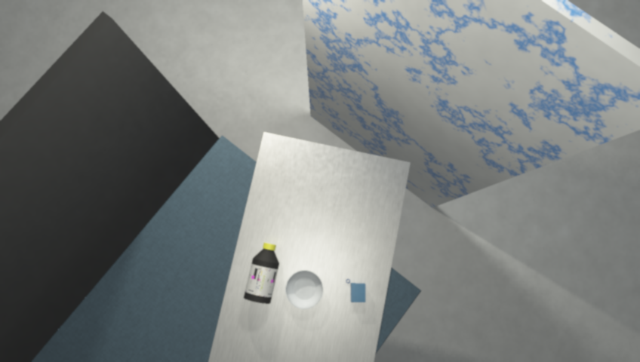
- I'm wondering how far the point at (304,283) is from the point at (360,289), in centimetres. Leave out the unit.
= 13
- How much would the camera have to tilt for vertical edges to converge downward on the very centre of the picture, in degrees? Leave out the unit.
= 9
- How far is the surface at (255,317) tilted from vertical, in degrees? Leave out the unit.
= 90
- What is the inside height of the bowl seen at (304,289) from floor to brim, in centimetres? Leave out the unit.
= 2
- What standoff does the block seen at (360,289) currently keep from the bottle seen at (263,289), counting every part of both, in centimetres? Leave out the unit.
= 17
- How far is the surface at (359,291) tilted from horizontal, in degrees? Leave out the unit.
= 0
